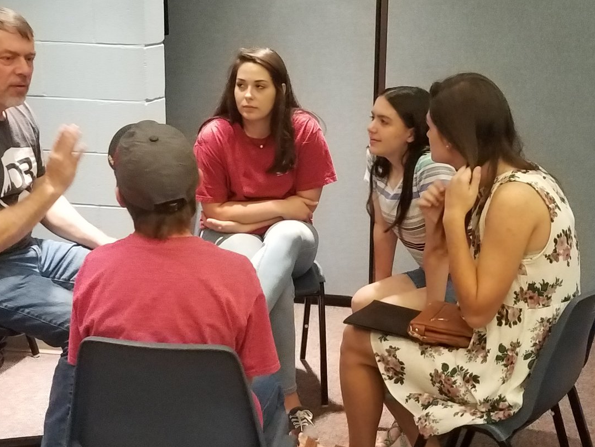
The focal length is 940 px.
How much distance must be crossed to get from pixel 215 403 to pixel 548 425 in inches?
64.8

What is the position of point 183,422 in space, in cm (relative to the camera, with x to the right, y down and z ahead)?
(-20, 35, 166)

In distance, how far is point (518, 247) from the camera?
6.43 feet

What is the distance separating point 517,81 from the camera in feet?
11.9

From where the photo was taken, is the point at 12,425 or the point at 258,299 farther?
the point at 12,425

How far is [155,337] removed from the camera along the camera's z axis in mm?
1739

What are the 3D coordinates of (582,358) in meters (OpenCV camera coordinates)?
(0.65, 0.31, 2.12)

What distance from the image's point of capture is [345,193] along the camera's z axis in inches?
153

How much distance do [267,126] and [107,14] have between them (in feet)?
2.54

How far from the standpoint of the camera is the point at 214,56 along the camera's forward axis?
386 centimetres

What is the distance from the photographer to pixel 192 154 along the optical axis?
1.83 metres

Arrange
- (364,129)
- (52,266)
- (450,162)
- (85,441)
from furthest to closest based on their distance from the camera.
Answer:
1. (364,129)
2. (52,266)
3. (450,162)
4. (85,441)

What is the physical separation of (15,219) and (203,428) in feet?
3.18

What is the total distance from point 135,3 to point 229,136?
2.18 ft

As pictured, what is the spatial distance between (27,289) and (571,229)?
1.35 m

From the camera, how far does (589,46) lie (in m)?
3.53

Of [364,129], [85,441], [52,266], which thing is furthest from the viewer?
[364,129]

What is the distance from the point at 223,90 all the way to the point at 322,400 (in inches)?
45.8

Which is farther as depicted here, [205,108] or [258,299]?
[205,108]

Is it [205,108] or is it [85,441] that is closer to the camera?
[85,441]

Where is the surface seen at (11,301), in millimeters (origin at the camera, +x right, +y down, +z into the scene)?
(-718, 195, 2395)

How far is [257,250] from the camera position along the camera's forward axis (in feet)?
8.92

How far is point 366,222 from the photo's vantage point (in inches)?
154
